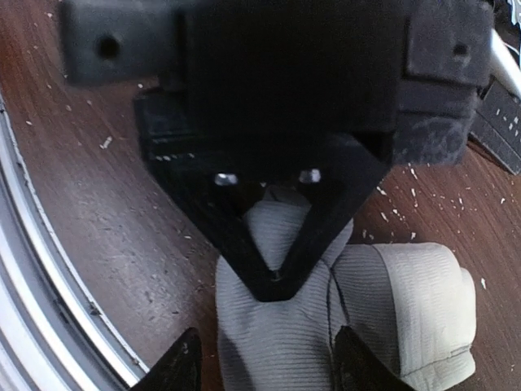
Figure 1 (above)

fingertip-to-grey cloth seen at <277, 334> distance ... 0.9 centimetres
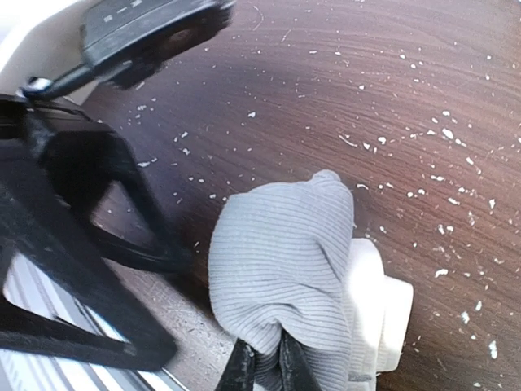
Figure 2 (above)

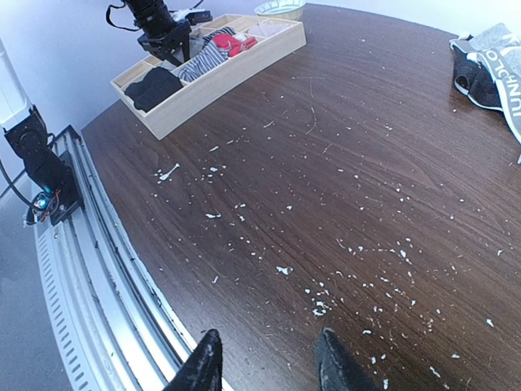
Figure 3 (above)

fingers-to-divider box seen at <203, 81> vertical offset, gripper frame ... up: 8.9 centimetres
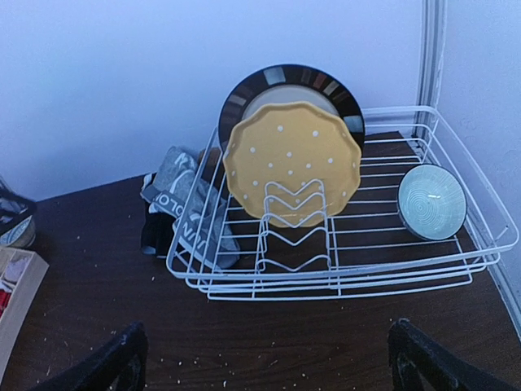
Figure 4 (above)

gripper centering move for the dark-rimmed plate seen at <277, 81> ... right: 1.6 centimetres, then up: 8.6 centimetres
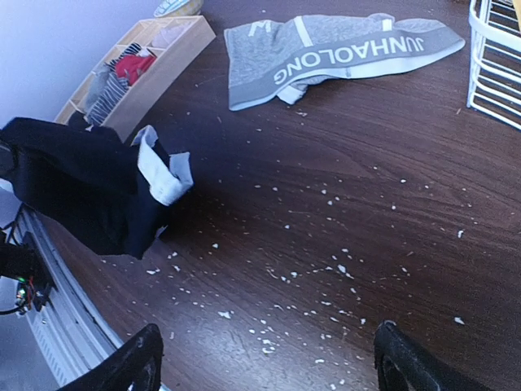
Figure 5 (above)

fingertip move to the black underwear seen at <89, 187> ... left: 13.9 centimetres, then up: 1.6 centimetres, then forward: 11.3 centimetres
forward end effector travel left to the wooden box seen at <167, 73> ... 37.9 centimetres
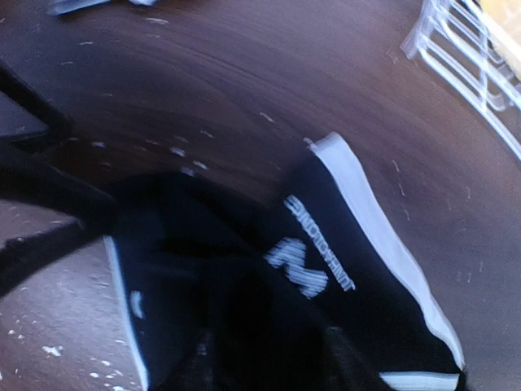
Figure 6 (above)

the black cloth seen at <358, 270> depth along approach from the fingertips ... 4.4 centimetres
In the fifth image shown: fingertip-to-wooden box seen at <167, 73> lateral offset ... left: 15.8 centimetres
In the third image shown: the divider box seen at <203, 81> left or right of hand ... left
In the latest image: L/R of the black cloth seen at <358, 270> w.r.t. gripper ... right
